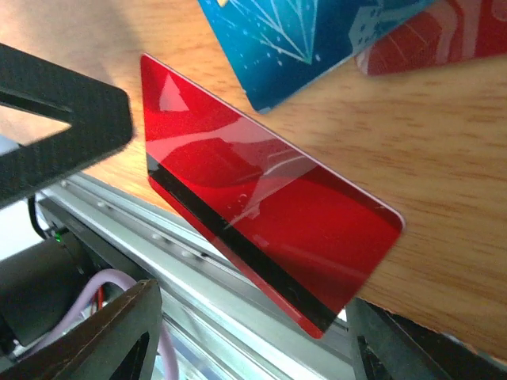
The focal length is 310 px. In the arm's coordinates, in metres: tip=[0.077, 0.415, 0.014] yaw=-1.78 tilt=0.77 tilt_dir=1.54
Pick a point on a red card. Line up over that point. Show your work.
Red card: at (455, 31)
Where the gripper would land: (263, 289)
Offset right in the image: about 0.031 m
Offset up in the image: about 0.076 m
Image right, in the arm's axes = (cos(yaw), sin(yaw)) = (cos(-1.78), sin(-1.78)) = (-0.208, -0.978)
Image up, in the arm's axes = (-sin(yaw), cos(yaw)) = (0.978, -0.208)
Move = offset right * image right + offset up * image up = 0.031 * (-0.208, -0.978) + 0.076 * (0.978, -0.208) = (0.068, -0.046) m
Target = tip + move = (0.077, 0.415) + (0.068, -0.046) = (0.145, 0.369) m
Distance to move = sqrt(0.068^2 + (-0.046)^2) = 0.082 m
Lined up already (within 0.02 m)? 0.082 >= 0.02, so no
